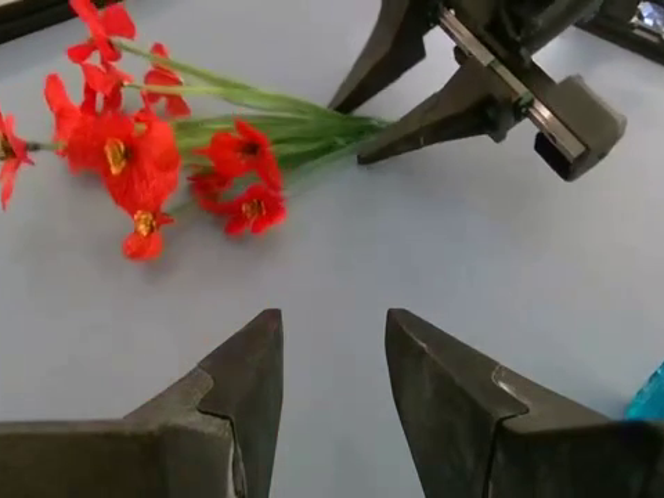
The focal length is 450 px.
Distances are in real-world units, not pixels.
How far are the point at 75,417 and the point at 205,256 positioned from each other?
7.7 centimetres

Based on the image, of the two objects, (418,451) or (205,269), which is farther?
(205,269)

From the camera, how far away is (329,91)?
309 millimetres

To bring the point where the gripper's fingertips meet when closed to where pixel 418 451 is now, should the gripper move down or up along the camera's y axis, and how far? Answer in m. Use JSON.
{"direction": "down", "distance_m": 0.019}

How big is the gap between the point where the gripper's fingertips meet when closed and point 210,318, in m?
0.07

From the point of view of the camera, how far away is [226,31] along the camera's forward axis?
32.1 centimetres

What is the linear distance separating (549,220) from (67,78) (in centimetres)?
29.1

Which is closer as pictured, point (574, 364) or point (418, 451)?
point (418, 451)

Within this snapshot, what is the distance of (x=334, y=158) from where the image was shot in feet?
0.84

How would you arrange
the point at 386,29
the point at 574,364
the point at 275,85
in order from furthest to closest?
the point at 275,85, the point at 386,29, the point at 574,364

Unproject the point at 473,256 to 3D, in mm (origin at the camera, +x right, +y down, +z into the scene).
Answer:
(73, 4, 239)

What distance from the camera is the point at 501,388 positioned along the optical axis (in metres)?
0.07

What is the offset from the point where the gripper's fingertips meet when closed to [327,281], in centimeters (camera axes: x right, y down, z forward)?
(-0.3, -0.6, 8.6)

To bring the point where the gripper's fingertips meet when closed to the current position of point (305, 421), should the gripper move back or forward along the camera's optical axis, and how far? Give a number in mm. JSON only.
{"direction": "forward", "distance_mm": 41}

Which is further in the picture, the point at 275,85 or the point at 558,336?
the point at 275,85

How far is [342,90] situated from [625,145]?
0.903 feet

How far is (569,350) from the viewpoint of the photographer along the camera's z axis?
8.46 inches

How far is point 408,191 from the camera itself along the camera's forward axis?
260 mm

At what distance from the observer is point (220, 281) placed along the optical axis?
178 millimetres

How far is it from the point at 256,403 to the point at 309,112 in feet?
0.67

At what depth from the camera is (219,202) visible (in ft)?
0.62

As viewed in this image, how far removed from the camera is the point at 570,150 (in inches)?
8.40

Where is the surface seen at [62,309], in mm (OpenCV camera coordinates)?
(-94, 21, 148)

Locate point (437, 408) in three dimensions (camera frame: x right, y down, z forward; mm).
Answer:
(18, 27, 78)

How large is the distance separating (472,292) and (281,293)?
95mm

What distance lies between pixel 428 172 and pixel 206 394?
0.24 m

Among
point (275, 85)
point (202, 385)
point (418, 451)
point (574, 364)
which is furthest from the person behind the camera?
point (275, 85)
